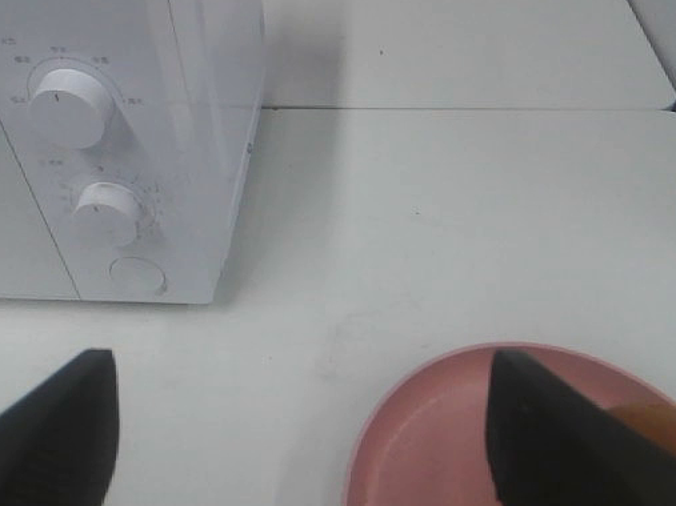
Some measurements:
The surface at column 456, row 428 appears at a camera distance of 39.7 centimetres.
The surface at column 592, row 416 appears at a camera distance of 9.9 centimetres.
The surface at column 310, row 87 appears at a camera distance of 65.0 centimetres.
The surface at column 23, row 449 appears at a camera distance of 8.1 centimetres.
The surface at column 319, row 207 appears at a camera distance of 53.6 centimetres.
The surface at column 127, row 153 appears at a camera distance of 35.2 centimetres.
